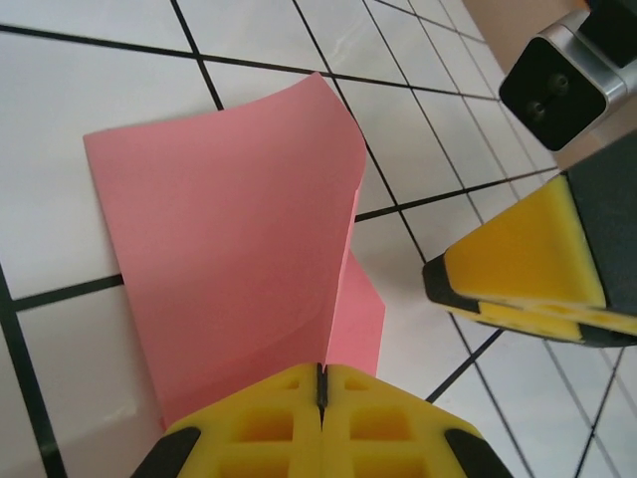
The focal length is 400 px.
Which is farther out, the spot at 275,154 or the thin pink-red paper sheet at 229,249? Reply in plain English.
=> Farther: the spot at 275,154
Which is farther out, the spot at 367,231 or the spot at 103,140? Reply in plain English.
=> Farther: the spot at 367,231
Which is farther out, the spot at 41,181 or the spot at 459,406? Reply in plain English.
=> Farther: the spot at 459,406
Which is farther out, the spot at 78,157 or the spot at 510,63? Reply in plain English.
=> Farther: the spot at 510,63
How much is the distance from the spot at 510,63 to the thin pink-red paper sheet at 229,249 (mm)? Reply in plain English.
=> About 611 millimeters apart.
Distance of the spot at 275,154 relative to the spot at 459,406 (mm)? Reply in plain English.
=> 162 millimeters or so.
